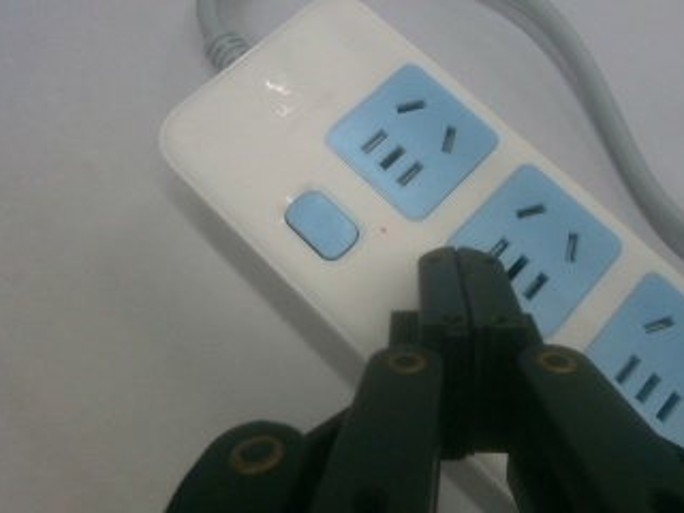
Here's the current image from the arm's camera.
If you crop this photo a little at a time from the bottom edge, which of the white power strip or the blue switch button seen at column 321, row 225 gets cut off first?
the blue switch button
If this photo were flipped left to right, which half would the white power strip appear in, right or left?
right
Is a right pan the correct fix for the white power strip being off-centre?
no
